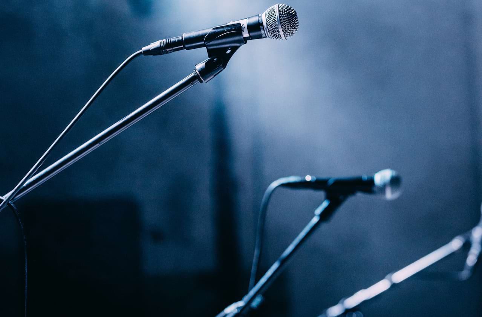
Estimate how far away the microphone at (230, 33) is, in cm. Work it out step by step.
Edges: (142, 47), (299, 24)
Real span across the line of sight ≈ 24.0 cm
Apparent span = √((299 − 142)² + (47 − 24)²) = 159 px
Focal length ≈ 1080 px
Distance = focal length × real span ÷ apparent span = 1080 × 24.0 ÷ 159 = 163.0 cm
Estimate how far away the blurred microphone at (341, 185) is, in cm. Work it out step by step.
Edges: (281, 184), (401, 184)
Real span across the line of sight ≈ 19.1 cm
Apparent span = 401 − 281 = 120 px
Distance = focal length × real span ÷ apparent span = 1080 × 19.1 ÷ 120 = 171.9 cm
